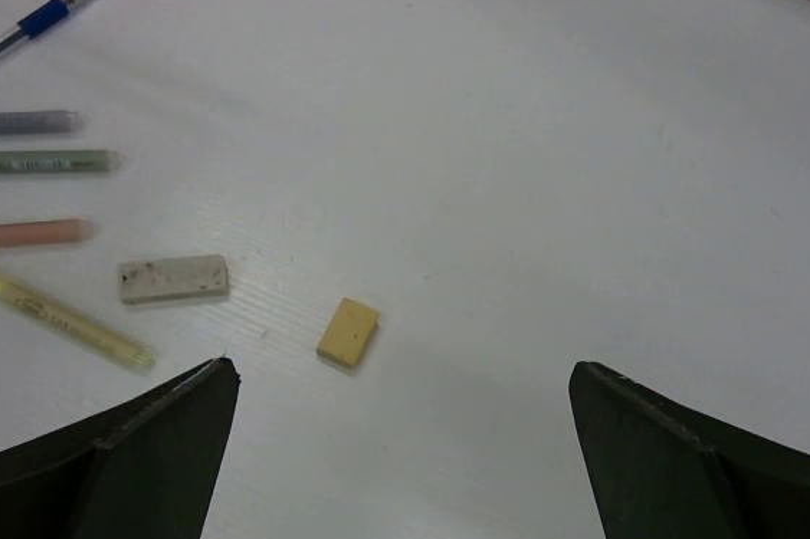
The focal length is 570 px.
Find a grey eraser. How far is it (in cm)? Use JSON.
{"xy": [197, 275], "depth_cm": 29.7}
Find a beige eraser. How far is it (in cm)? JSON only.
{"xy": [351, 328], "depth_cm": 30.2}
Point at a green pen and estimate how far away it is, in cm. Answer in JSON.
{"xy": [3, 160], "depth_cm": 30.3}
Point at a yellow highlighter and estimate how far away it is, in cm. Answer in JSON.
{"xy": [118, 347], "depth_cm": 28.0}
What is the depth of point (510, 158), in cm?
37.3
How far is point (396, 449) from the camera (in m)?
0.295
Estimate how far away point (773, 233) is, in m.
0.392
